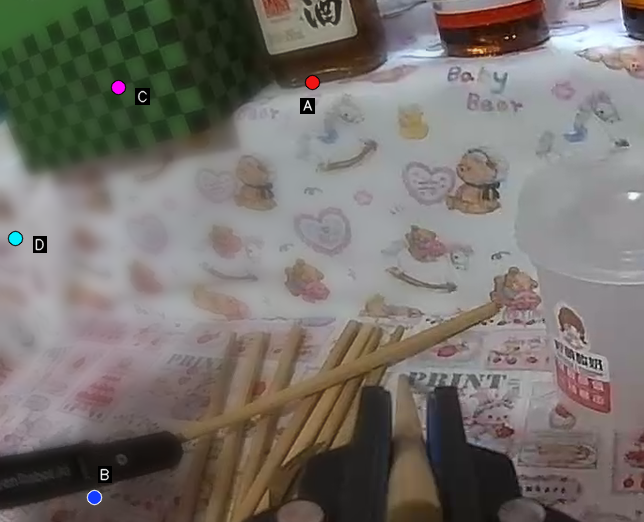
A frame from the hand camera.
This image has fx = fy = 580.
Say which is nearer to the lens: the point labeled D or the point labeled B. the point labeled B
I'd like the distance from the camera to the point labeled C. about 31.2 centimeters
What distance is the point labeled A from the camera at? about 32.7 centimeters
